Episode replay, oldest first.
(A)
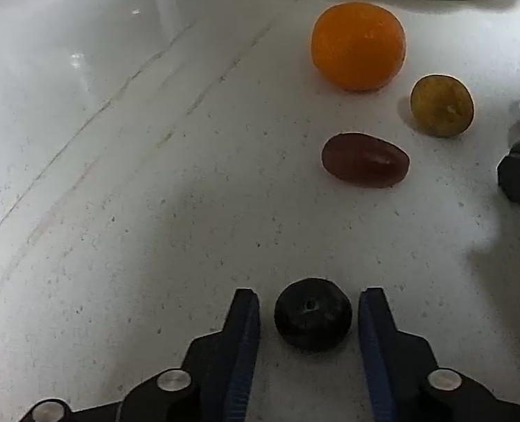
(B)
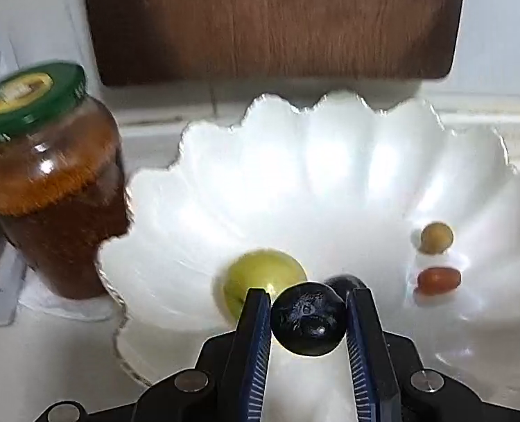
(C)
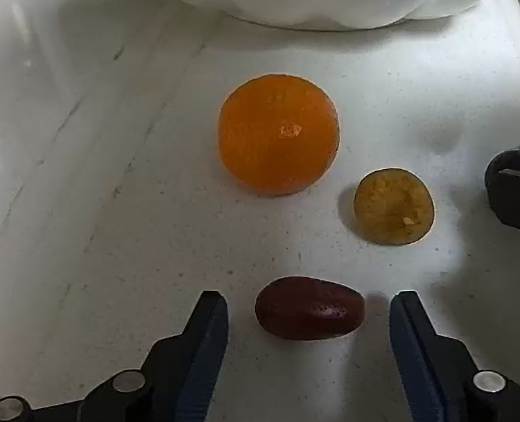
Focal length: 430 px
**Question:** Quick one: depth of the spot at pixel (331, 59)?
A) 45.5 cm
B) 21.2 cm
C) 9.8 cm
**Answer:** B

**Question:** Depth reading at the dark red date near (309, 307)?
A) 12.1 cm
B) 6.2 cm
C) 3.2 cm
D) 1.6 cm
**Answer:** A

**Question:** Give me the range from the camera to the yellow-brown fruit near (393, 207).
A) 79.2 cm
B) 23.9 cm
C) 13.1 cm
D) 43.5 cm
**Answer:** C

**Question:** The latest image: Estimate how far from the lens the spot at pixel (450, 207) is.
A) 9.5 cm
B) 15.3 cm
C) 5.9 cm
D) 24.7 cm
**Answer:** B

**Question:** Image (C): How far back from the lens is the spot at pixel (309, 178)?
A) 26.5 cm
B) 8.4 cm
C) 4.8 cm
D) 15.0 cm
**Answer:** D

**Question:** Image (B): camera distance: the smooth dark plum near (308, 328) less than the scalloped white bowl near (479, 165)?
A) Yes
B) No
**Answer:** A

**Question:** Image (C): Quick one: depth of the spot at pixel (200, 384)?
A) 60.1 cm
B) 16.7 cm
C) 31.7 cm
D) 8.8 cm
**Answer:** D

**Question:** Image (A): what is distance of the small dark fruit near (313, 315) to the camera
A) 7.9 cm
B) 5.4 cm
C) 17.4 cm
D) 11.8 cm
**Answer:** D

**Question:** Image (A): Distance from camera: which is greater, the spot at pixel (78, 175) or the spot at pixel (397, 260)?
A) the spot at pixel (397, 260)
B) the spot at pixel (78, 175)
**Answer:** B

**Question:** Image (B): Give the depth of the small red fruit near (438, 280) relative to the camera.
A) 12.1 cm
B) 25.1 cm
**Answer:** B

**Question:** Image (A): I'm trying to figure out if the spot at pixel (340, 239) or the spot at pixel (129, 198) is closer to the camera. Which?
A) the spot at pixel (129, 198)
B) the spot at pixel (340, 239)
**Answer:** B

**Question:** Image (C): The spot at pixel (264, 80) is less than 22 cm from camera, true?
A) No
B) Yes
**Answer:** B

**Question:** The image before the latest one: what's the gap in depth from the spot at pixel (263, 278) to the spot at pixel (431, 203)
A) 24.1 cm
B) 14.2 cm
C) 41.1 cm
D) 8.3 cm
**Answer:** D

